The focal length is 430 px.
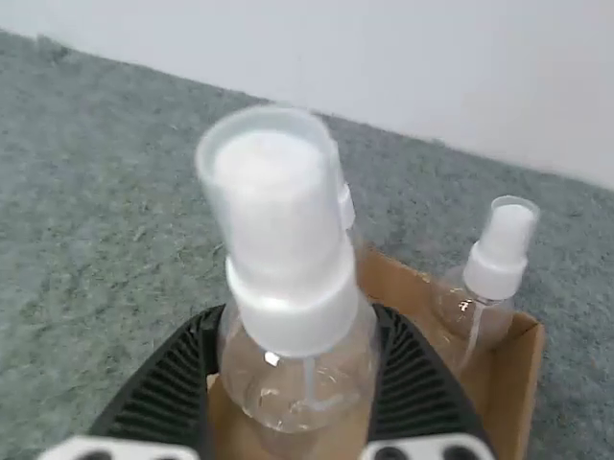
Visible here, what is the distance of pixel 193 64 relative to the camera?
55.3 cm

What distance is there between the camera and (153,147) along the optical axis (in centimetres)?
47.7

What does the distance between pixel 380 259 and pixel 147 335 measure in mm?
195

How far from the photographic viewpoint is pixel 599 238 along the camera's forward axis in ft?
1.457

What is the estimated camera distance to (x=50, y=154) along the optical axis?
0.460 m

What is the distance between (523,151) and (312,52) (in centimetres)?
27.0

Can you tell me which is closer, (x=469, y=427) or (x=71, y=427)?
(x=469, y=427)

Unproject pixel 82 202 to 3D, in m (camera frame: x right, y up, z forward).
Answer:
(-0.227, 0.028, 0.425)

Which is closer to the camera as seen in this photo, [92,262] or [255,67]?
[92,262]

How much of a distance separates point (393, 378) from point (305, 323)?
0.024 metres

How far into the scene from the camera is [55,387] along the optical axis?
1.041 ft

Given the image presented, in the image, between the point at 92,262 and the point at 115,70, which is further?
the point at 115,70

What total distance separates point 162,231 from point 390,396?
1.165 ft

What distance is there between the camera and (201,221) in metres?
0.421

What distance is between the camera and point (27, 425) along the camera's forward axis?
30.2 cm

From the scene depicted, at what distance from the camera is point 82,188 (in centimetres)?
43.6

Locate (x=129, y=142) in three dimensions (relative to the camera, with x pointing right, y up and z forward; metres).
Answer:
(-0.205, 0.098, 0.480)
